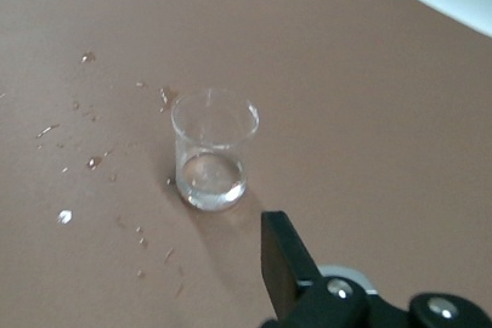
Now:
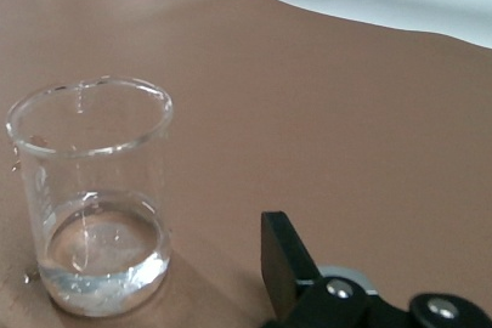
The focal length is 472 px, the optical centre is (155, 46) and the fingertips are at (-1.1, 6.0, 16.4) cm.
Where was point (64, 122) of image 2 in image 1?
[200, 111]
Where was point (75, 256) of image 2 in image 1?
[194, 178]
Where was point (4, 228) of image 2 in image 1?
[156, 149]
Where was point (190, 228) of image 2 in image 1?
[260, 173]
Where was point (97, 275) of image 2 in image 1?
[205, 191]
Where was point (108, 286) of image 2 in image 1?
[210, 198]
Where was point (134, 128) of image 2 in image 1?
[237, 130]
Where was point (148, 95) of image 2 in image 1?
[248, 111]
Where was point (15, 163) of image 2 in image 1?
[162, 106]
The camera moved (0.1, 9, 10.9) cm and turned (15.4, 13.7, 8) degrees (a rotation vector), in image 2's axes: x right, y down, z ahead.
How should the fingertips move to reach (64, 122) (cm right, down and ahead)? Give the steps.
In image 1: (200, 111)
Lens distortion: small
Without the rotation = (200, 111) rotated by (-15.4, -13.7, -8) degrees = (104, 250)
Parallax in y = 250 - 122 = 128 px
Pixels from centre = 250 - 46 = 204 px
Depth = (focal length * move down - pixels from centre * move ahead) / parallax = (472 * 9 - 204 * 10.9) / 128 = (4248 - 2223.6) / 128 = 2024.4 / 128 = 15.8 cm
Right of the camera = (x - centre x) * depth / focal length = (64 - 155) * 15.8 / 472 = -3.0 cm
Down from the camera = (y - centre y) * depth / focal length = (122 - 46) * 15.8 / 472 = 2.5 cm
From the fingertips = (right, down, depth) - fingertips = (-3.0, 2.5, 15.8) - (-1.1, 6.0, 16.4) = (-1.9, -3.5, -0.6) cm
If I closed now, would that point be between the fingertips? no
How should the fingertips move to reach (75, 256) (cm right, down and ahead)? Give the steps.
In image 1: (194, 178)
Lens distortion: small
Without the rotation = (194, 178) rotated by (-15.4, -13.7, -8) degrees = (108, 331)
Parallax in y = 331 - 256 = 75 px
Pixels from centre = 331 - 46 = 285 px
Depth = (focal length * move down - pixels from centre * move ahead) / parallax = (472 * 9 - 285 * 10.9) / 75 = (4248 - 3106.5) / 75 = 1141.5 / 75 = 15.2 cm
Right of the camera = (x - centre x) * depth / focal length = (75 - 155) * 15.2 / 472 = -2.6 cm
Down from the camera = (y - centre y) * depth / focal length = (256 - 46) * 15.2 / 472 = 6.8 cm
From the fingertips = (right, down, depth) - fingertips = (-2.6, 6.8, 15.2) - (-1.1, 6.0, 16.4) = (-1.5, 0.8, -1.2) cm
If I closed now, would that point be between the fingertips? yes
